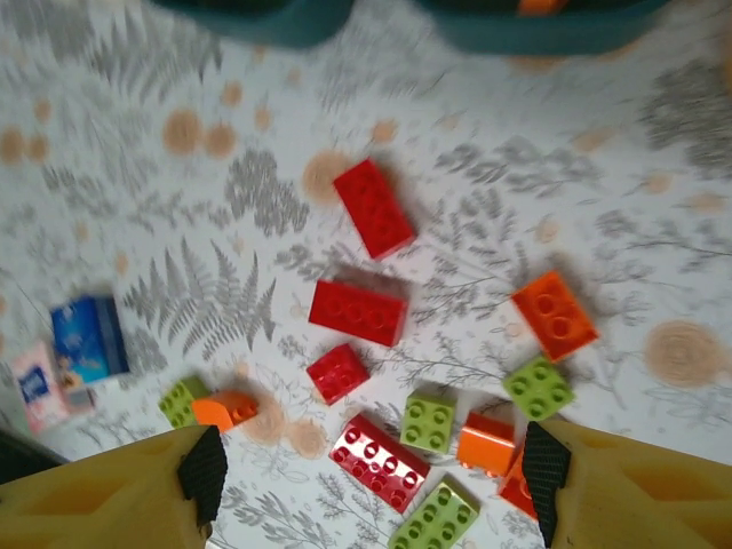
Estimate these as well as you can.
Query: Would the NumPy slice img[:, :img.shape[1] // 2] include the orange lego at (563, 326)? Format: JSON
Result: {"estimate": "no"}
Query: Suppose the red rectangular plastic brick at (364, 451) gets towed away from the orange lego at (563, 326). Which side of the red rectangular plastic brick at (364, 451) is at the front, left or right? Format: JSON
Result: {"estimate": "left"}
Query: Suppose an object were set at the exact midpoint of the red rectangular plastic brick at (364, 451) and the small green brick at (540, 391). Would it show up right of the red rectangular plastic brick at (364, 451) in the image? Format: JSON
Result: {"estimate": "yes"}
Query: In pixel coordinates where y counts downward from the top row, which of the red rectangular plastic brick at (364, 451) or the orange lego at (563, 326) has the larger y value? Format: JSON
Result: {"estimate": "the red rectangular plastic brick"}
